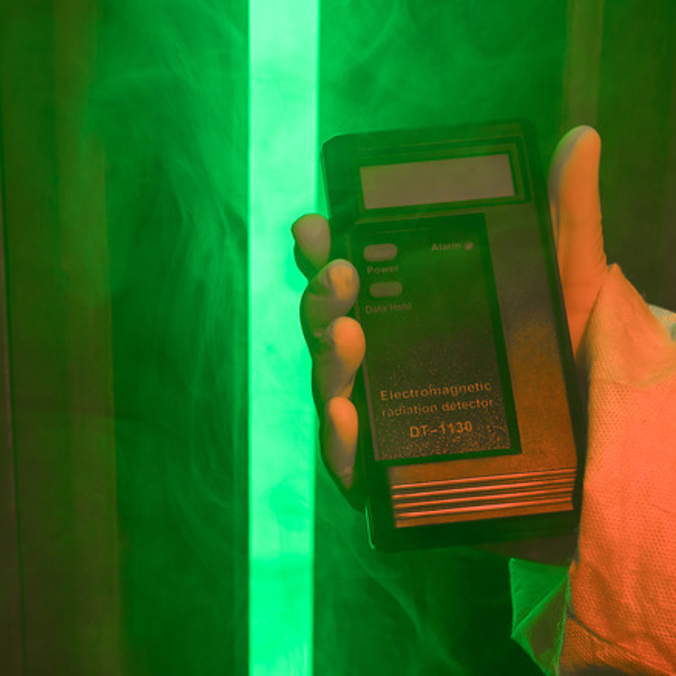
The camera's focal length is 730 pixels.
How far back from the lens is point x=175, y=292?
25.0 centimeters

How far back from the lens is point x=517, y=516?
21.5 centimeters

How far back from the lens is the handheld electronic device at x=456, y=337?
22.4 centimeters

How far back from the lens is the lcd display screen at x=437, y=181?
22.9 centimeters

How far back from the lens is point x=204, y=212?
24.7 centimeters

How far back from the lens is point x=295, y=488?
25.3 centimeters

